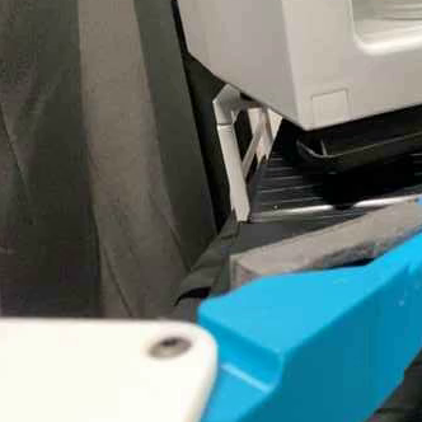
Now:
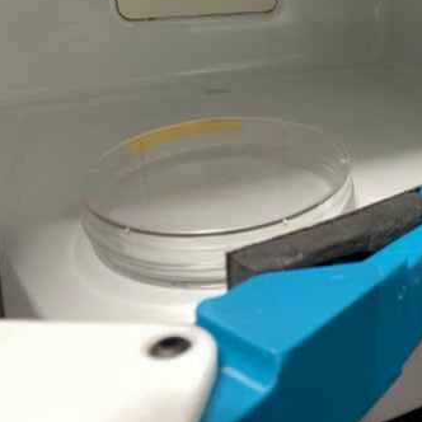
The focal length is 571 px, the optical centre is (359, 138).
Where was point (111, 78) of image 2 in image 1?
out of view
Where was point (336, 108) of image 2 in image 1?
out of view
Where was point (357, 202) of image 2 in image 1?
out of view
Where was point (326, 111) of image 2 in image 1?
out of view
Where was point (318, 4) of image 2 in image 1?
out of view
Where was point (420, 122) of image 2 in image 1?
out of view
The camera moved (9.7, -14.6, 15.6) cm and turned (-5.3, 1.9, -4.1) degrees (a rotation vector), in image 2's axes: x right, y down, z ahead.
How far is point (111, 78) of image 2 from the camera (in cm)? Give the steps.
In image 1: out of view, so can't triangulate
Depth ≈ 35.7 cm
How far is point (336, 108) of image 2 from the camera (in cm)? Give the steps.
In image 1: out of view, so can't triangulate
Depth ≈ 31.4 cm
